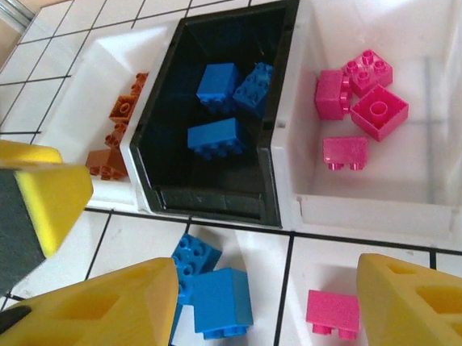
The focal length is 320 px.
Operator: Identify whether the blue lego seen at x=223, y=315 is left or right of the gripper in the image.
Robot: Left.
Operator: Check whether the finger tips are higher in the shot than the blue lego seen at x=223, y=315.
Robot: Yep.
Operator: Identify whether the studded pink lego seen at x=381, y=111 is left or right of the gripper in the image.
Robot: Right.
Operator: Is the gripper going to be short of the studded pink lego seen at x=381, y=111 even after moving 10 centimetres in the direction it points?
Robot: Yep.
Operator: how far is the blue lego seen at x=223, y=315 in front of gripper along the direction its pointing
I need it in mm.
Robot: 76 millimetres.
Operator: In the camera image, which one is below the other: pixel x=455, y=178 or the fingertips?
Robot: The fingertips.
